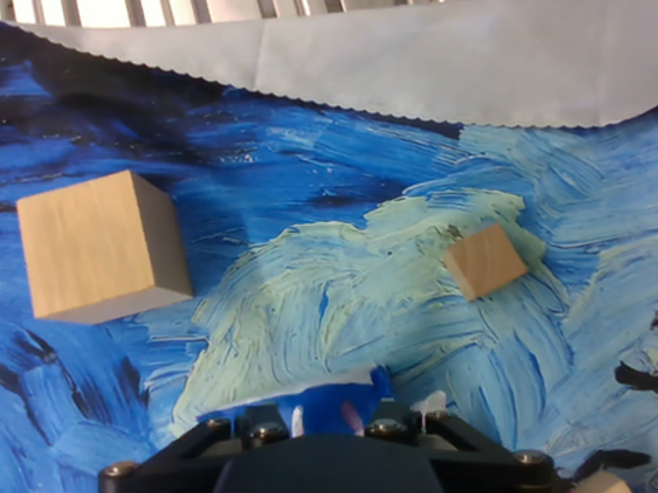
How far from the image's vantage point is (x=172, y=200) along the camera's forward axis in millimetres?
350

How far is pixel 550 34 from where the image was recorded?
0.346 metres

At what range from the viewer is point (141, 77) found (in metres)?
0.366

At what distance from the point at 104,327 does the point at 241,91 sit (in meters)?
0.155

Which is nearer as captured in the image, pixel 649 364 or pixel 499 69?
pixel 649 364

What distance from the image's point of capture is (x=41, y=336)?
34.3 centimetres

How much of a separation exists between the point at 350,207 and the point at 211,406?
130 millimetres

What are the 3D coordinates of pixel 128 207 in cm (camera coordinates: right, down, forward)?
(-9.6, -1.9, 29.7)

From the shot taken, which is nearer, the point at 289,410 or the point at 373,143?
the point at 289,410

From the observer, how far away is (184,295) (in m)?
0.328

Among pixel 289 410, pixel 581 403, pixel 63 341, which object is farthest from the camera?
pixel 63 341

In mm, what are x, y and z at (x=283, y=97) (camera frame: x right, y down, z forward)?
(-27, -86, 360)

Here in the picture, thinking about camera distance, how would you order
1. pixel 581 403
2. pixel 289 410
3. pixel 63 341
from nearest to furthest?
pixel 289 410, pixel 581 403, pixel 63 341

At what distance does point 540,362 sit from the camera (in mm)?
321

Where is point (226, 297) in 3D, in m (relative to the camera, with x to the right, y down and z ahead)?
(-0.056, 0.028, 0.340)

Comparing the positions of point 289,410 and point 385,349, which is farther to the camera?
point 385,349

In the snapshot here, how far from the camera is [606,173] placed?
337 millimetres

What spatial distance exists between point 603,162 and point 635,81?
0.047 m

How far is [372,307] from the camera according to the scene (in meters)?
0.333

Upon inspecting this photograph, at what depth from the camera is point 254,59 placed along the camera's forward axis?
0.349 meters

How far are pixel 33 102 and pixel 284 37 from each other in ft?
0.502

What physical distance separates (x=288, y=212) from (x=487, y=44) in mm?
147

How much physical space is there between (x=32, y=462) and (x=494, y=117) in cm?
31.2
